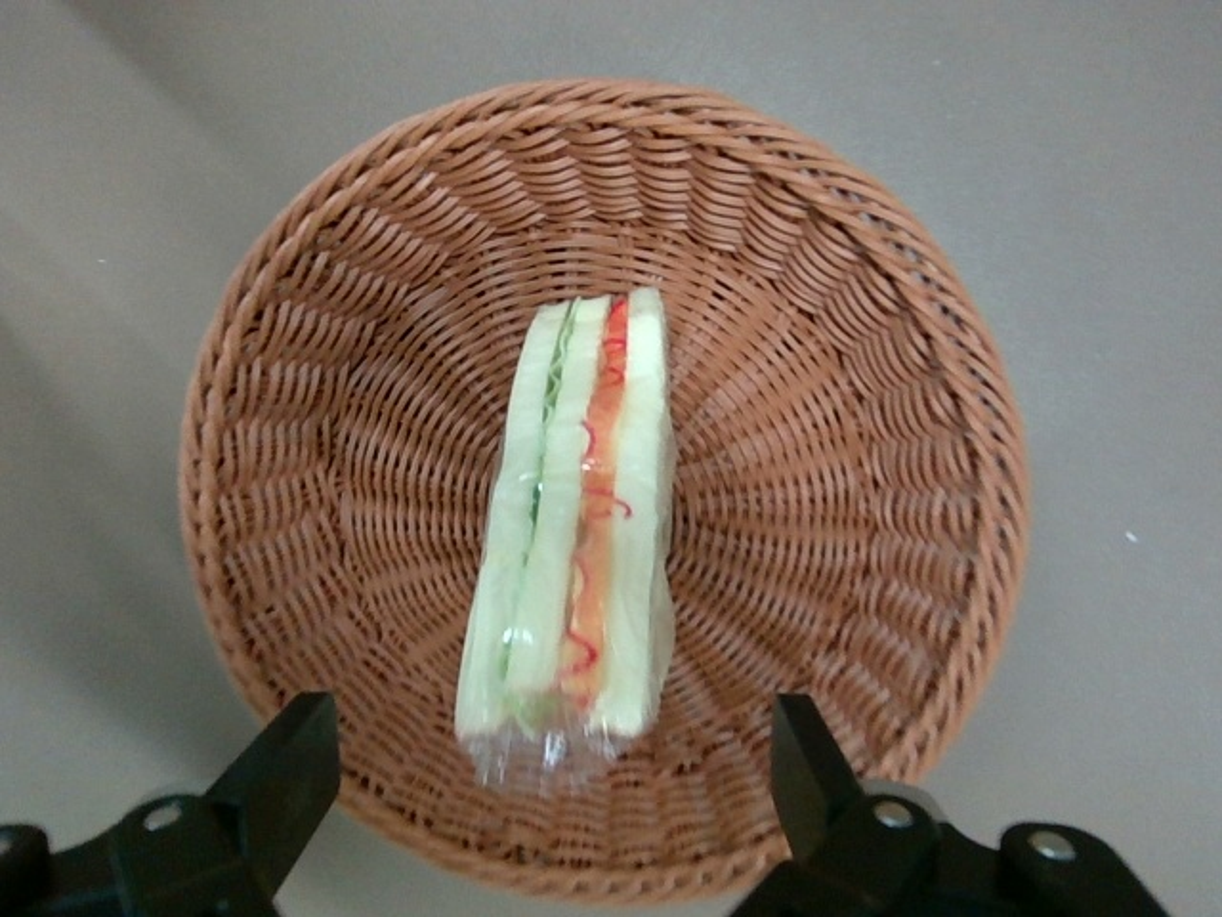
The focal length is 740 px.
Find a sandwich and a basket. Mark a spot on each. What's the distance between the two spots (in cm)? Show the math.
Sandwich: pixel (568, 524), depth ≈ 21.0 cm
Basket: pixel (344, 384), depth ≈ 29.7 cm
Difference across the image ≈ 10.7 cm
Depth difference = 29.7 - 21.0 = 8.7 cm
Straight-line distance = √(difference across the image² + depth difference²) = √(10.7² + 8.7²) = 13.8 cm
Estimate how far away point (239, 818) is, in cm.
11.2
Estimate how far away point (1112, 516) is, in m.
0.29
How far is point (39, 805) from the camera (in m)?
0.37
